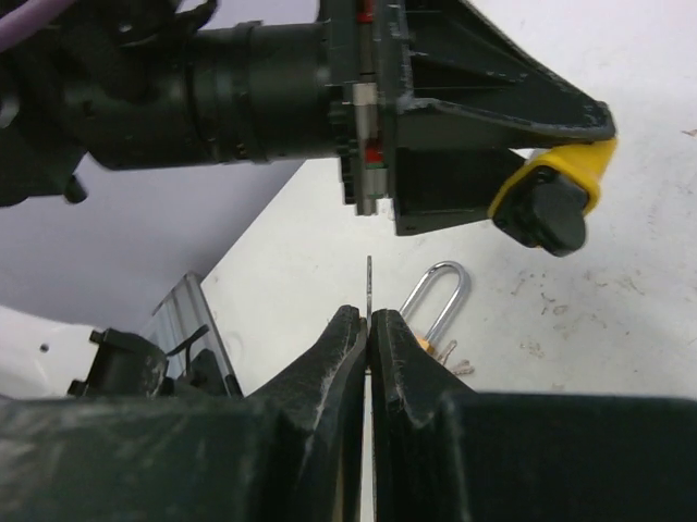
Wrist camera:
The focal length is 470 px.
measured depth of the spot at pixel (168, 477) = 3.1 cm
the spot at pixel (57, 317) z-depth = 69.3 cm
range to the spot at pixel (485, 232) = 40.1 cm
